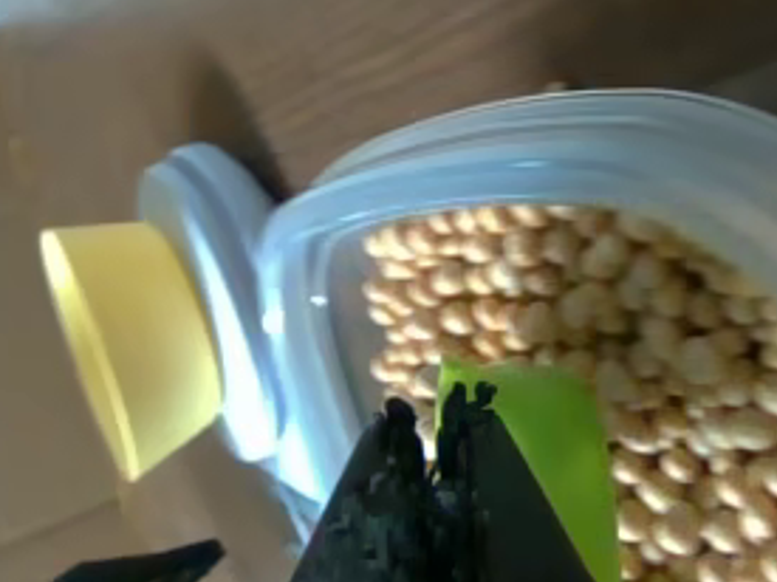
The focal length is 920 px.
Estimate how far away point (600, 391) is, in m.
0.154
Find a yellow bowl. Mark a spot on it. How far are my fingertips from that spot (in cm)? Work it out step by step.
Where the fingertips would meet: pixel (405, 495), depth ≈ 9.5 cm
Yellow bowl: pixel (122, 292), depth ≈ 37.4 cm
Ahead = object depth − fingertip depth = 37.4 − 9.5 = 27.9 cm
Right of the fingertips ≈ -11.6 cm
Down from the fingertips ≈ 2.0 cm
Total distance = √(ahead² + right² + down²) = √(27.9² + (-11.6)² + 2.0²) = 30.3 cm
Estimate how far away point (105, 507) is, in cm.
112.1
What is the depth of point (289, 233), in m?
0.178
